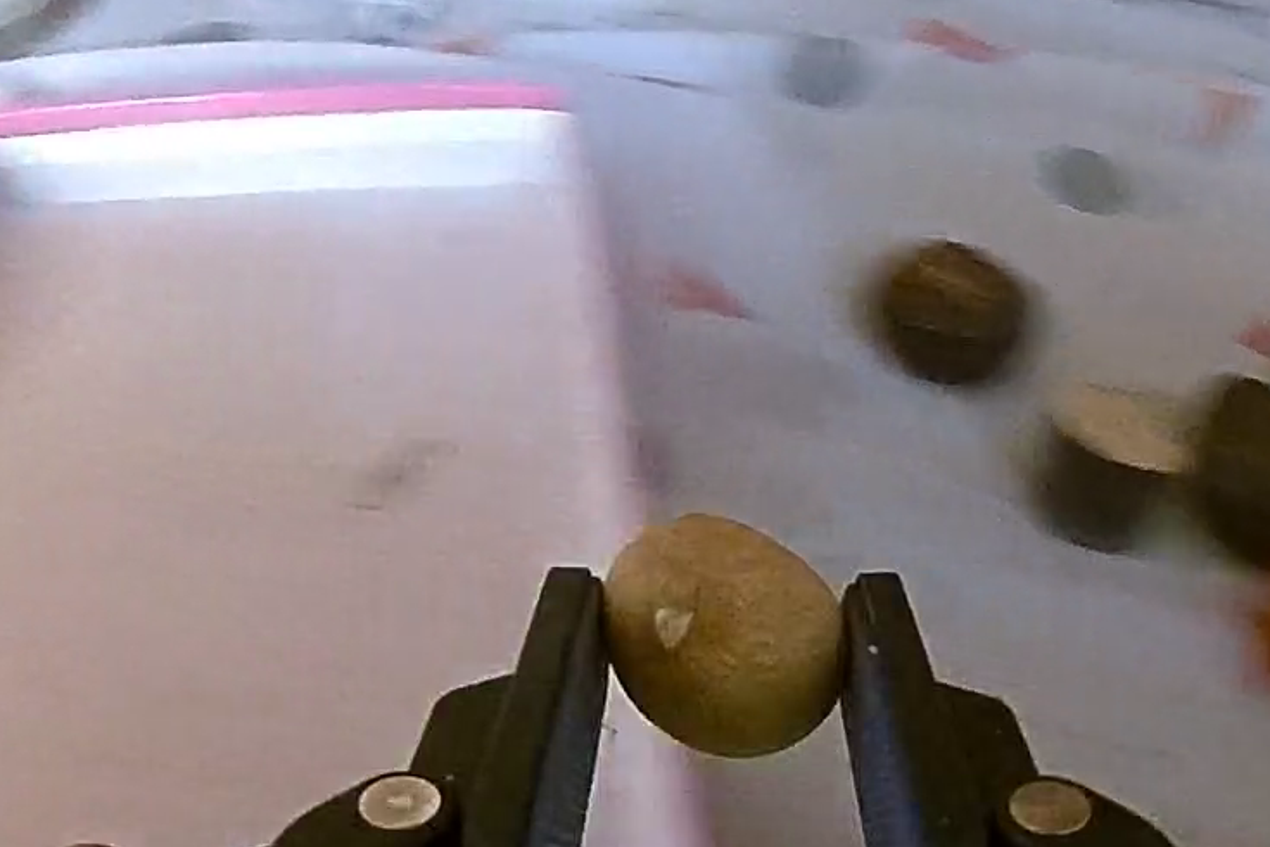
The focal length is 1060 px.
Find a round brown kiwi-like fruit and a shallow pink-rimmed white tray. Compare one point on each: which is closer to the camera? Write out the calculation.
Round brown kiwi-like fruit: pixel (723, 633), depth ~ 10.7 cm
Shallow pink-rimmed white tray: pixel (121, 500), depth ~ 19.7 cm
Compare the depths: 10.7 < 19.7
Closer to the camera: round brown kiwi-like fruit
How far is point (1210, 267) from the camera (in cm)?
32.9
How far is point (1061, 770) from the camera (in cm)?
18.5
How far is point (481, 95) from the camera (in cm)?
28.2
